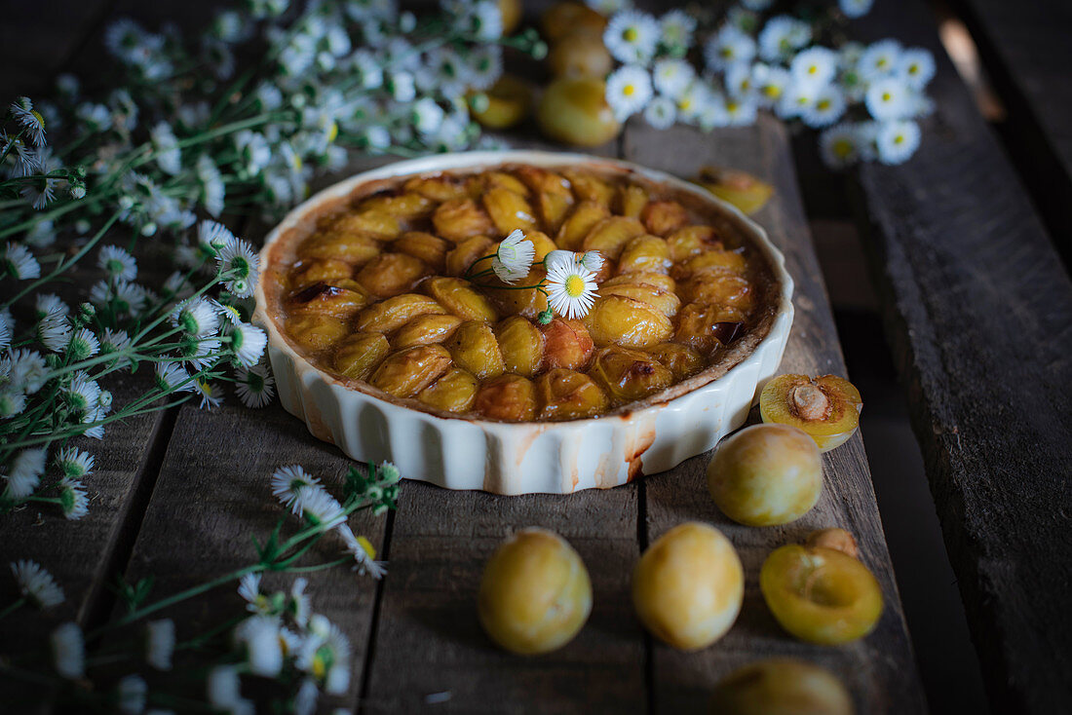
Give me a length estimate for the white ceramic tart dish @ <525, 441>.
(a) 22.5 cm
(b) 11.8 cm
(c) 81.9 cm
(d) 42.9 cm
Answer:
(a)
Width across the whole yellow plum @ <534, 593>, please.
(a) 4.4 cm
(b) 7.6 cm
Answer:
(a)
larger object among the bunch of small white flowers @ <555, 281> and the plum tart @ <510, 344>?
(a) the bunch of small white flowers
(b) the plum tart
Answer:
(b)
